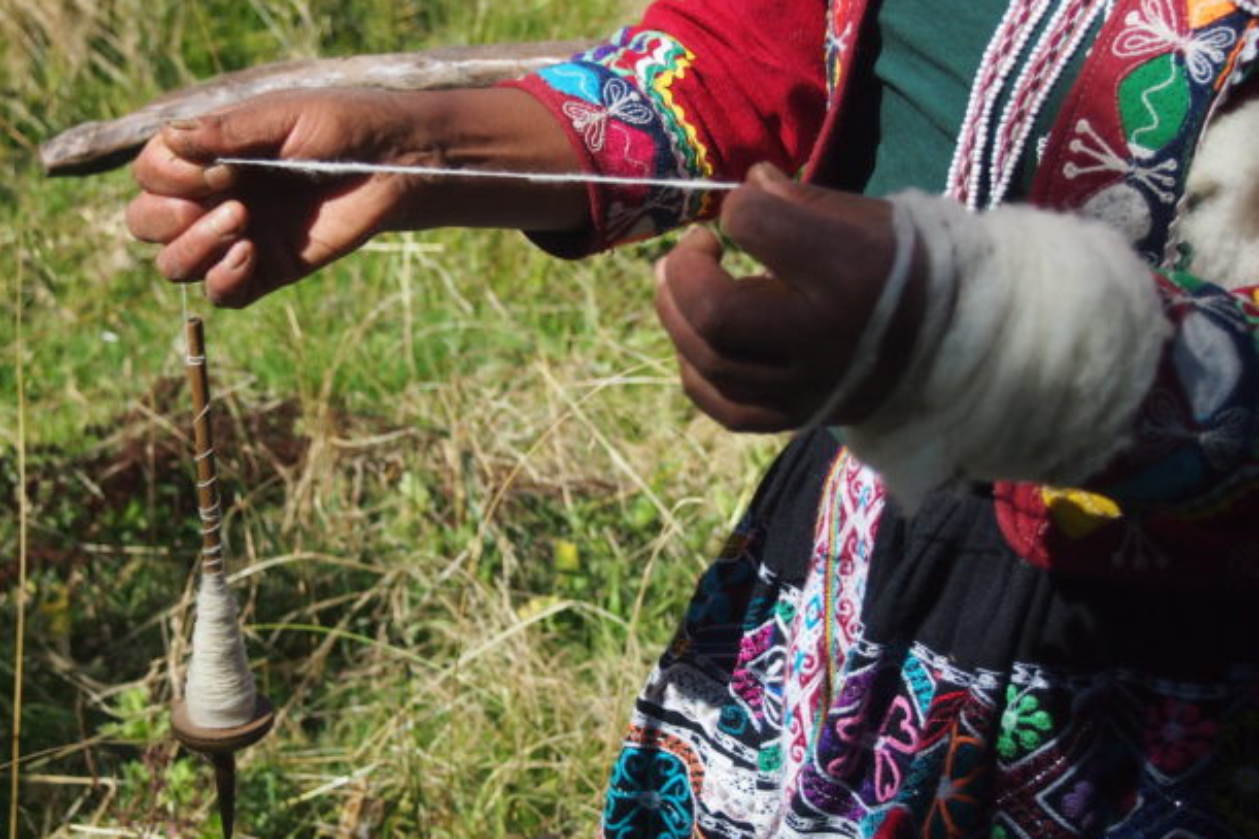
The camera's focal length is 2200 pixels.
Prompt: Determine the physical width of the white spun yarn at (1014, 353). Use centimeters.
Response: In reality, the white spun yarn at (1014, 353) is 14.0 cm wide.

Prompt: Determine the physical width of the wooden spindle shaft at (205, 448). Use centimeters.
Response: The wooden spindle shaft at (205, 448) has a width of 1.0 cm.

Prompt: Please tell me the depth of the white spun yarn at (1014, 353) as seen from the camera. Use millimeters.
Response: The white spun yarn at (1014, 353) lies at roughly 880 mm from the camera.

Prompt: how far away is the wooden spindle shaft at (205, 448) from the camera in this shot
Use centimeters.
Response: The depth of the wooden spindle shaft at (205, 448) is 122.5 cm.

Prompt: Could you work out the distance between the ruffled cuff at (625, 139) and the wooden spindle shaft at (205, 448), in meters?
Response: The ruffled cuff at (625, 139) and the wooden spindle shaft at (205, 448) are 0.288 m apart.

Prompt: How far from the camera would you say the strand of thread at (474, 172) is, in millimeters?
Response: In camera coordinates, the strand of thread at (474, 172) has a depth of 1148 mm.

